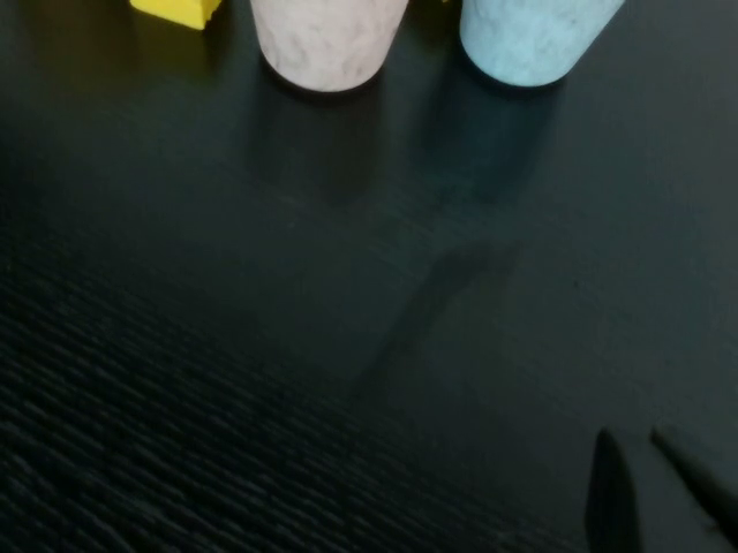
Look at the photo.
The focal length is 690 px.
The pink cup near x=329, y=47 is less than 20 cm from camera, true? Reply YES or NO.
NO
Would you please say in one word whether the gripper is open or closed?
Open
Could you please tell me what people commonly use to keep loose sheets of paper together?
A paper clip or stapler
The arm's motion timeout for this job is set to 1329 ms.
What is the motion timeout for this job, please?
1329 ms
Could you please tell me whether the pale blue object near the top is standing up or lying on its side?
It appears to be standing upright.
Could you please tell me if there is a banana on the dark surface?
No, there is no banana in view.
